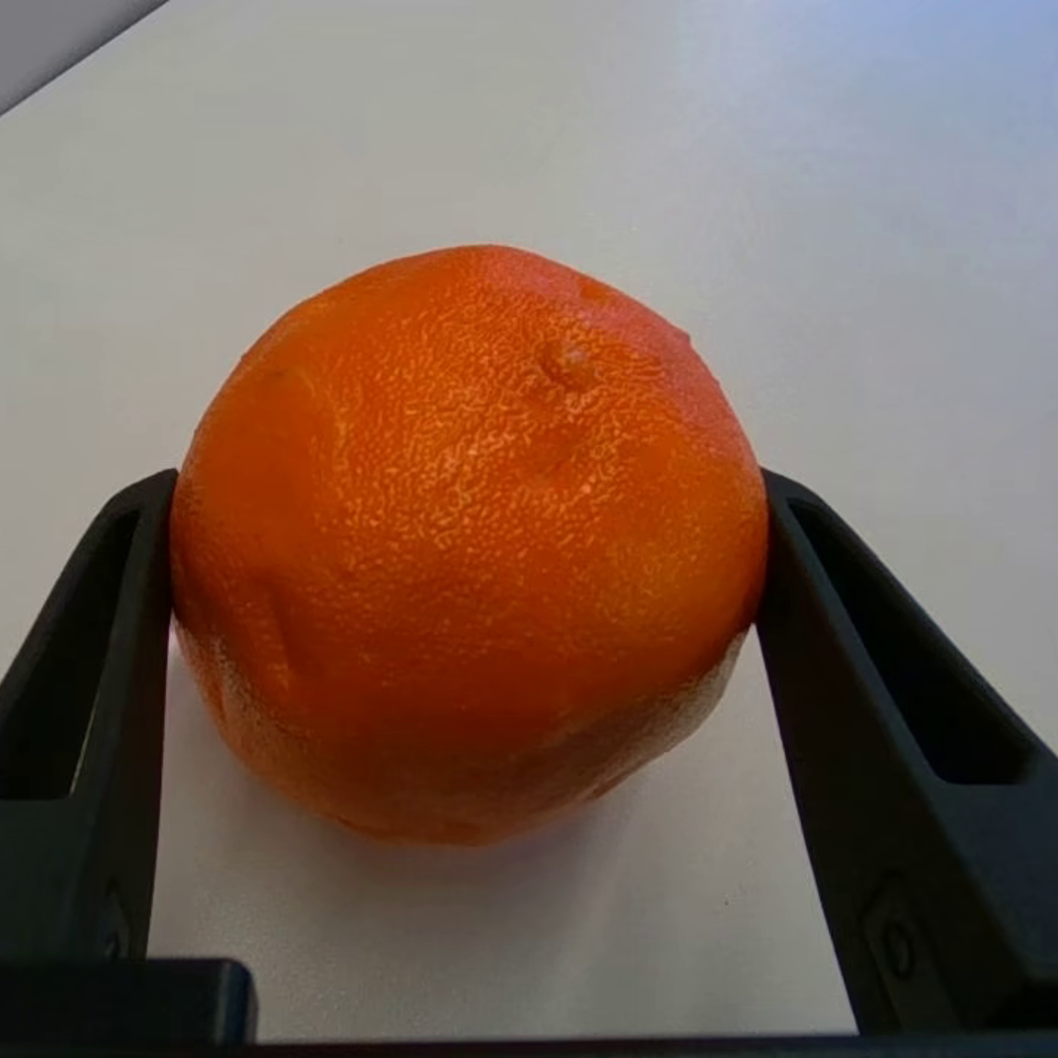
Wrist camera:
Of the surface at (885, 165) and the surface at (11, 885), the surface at (885, 165) is lower.
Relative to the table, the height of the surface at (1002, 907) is 8cm.
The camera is 14cm above the table.
